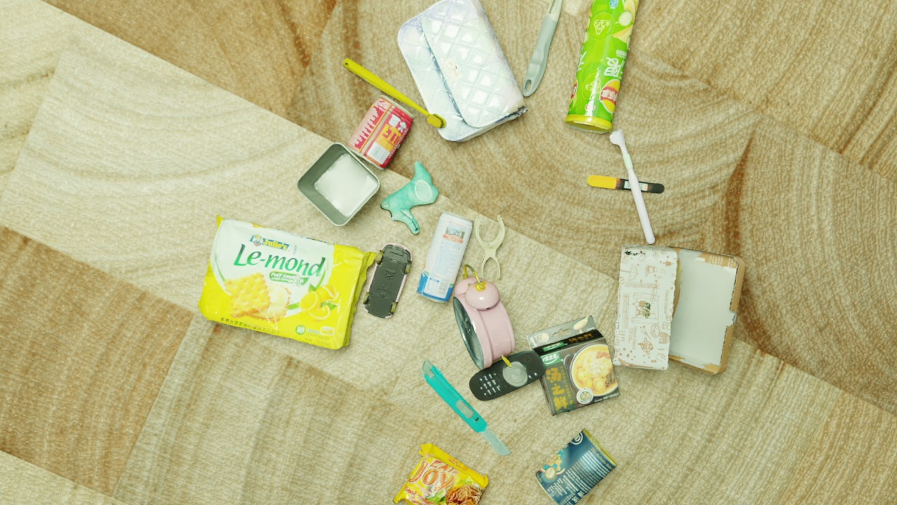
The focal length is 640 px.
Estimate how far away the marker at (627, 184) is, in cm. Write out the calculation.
Edge pixels: (586, 180), (664, 189)
Actual size across the view ≈ 12.2 cm
Size in pixels = √((664 - 586)² + (189 - 180)²) = 79 px
Depth = focal length × actual size / size in pixels = 640 × 12.2 / 79 = 98.8 cm
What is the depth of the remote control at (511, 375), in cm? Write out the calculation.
Edge pixels: (470, 390), (541, 360)
Actual size across the view ≈ 12.0 cm
Size in pixels = √((541 - 470)² + (390 - 360)²) = 77 px
Depth = focal length × actual size / size in pixels = 640 × 12.0 / 77 = 99.7 cm
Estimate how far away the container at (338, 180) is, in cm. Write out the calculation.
Edge pixels: (314, 162), (362, 208)
Actual size across the view ≈ 9.6 cm
Size in pixels = √((362 - 314)² + (208 - 162)²) = 66 px
Depth = focal length × actual size / size in pixels = 640 × 9.6 / 66 = 93.1 cm
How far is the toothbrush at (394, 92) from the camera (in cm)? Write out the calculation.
Edge pixels: (343, 61), (444, 126)
Actual size across the view ≈ 17.7 cm
Size in pixels = √((444 - 343)² + (126 - 61)²) = 120 px
Depth = focal length × actual size / size in pixels = 640 × 17.7 / 120 = 94.4 cm
